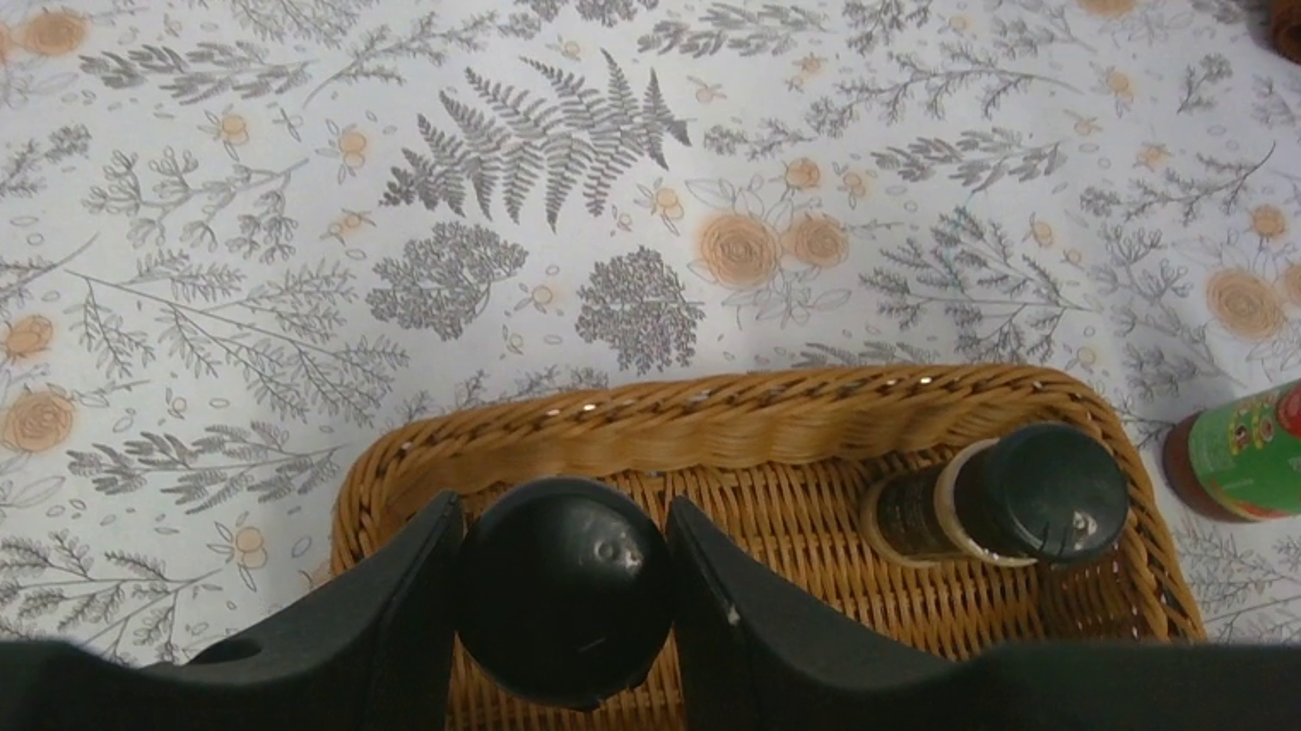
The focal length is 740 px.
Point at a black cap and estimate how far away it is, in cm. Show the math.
Location: (1041, 494)
Edge pixels: (1041, 424), (1041, 561)
Size in the image = 561 - 424 = 137 px
Real size: about 3.9 cm
Depth = focal length * real size / size in the image = 740 * 3.9 / 137 = 21.1 cm
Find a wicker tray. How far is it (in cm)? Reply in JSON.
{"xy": [770, 444], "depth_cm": 29.7}
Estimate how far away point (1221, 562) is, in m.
0.328
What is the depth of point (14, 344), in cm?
31.4
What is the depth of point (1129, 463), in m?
0.269
